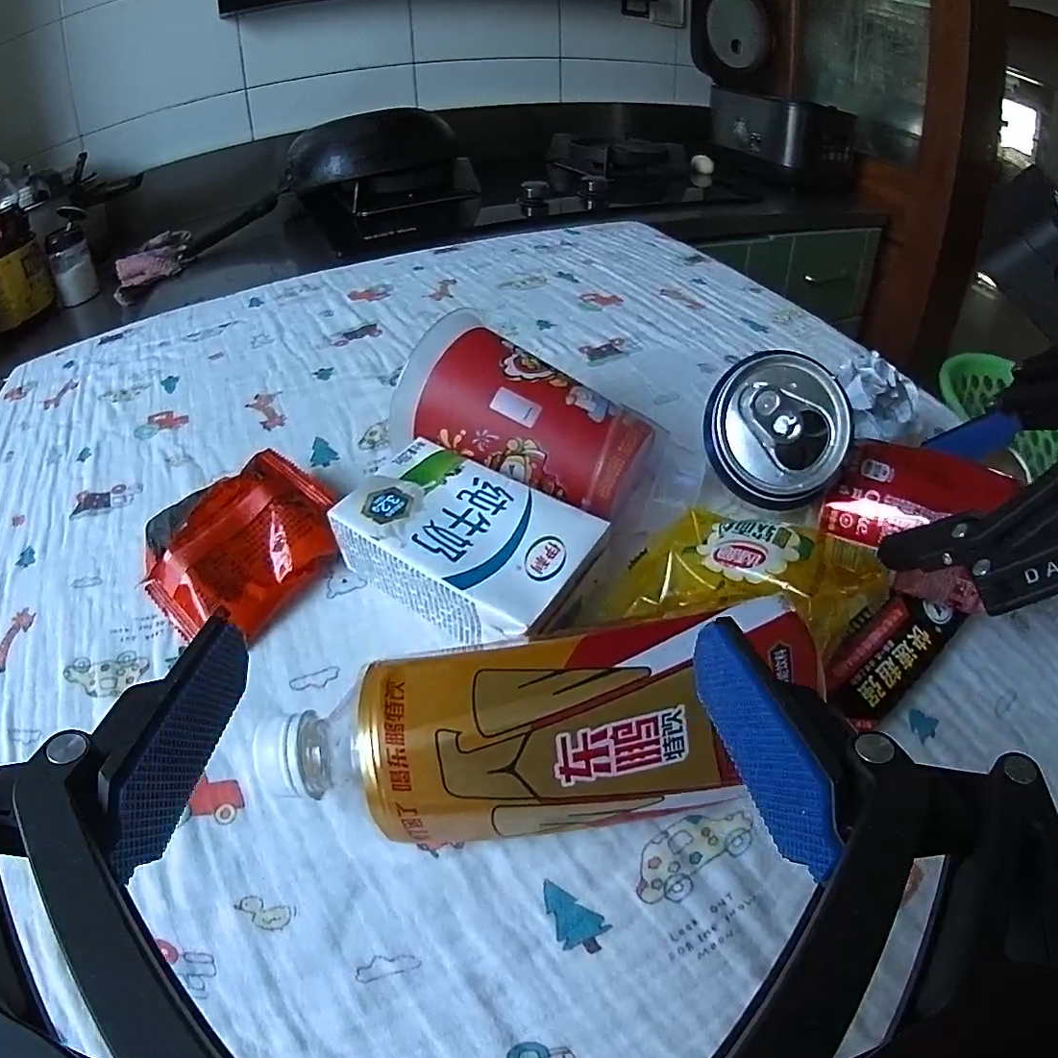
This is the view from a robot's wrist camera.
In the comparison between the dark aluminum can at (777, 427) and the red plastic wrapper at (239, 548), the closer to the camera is the dark aluminum can.
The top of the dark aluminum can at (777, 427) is 0.11 m above the table.
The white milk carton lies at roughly 0.24 m from the camera.
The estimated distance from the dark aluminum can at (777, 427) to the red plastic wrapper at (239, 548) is 0.25 m.
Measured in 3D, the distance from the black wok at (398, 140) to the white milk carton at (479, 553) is 0.77 m.
